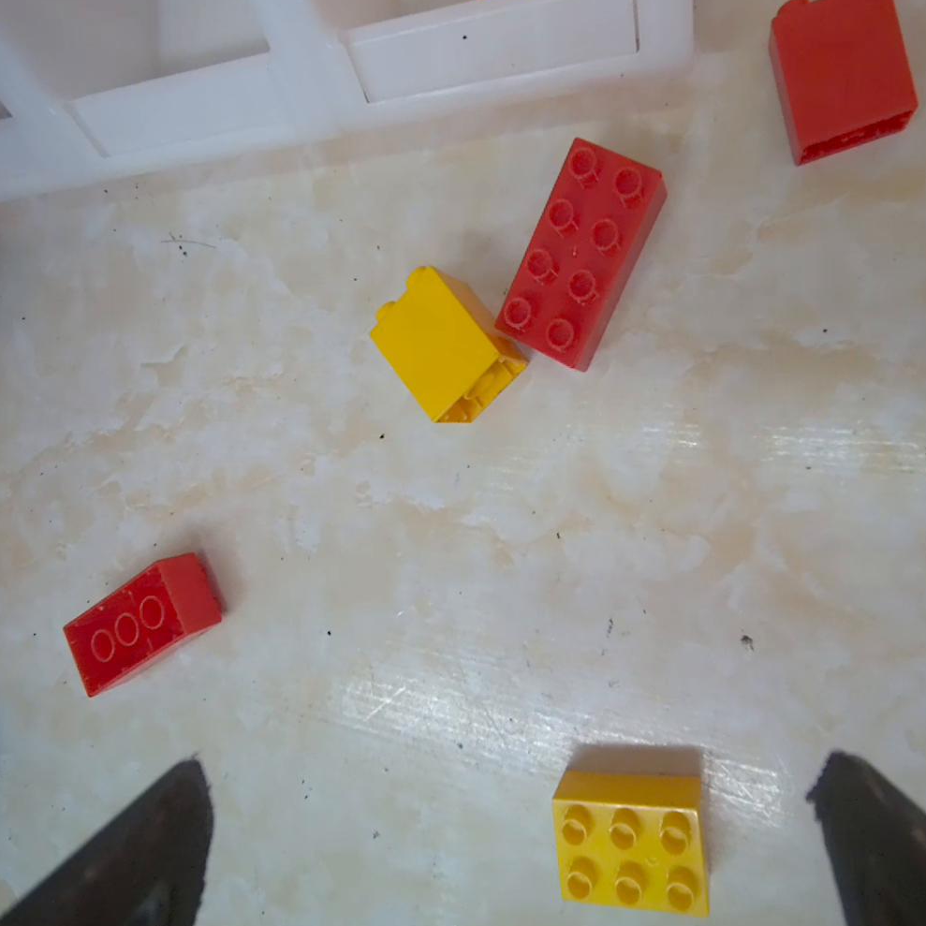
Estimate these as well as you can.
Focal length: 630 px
claw alignment to the yellow six-stud lego at pixel column 630, row 838 - 2 in right and 4 in down
